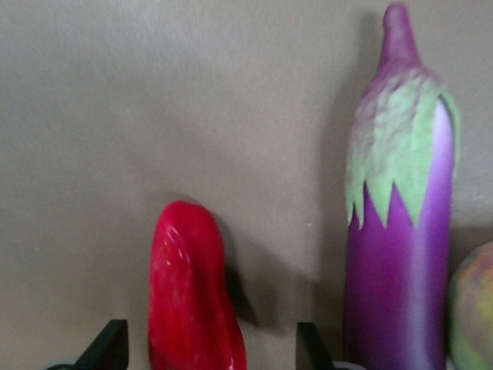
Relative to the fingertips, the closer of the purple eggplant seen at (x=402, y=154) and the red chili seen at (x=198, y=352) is the red chili.
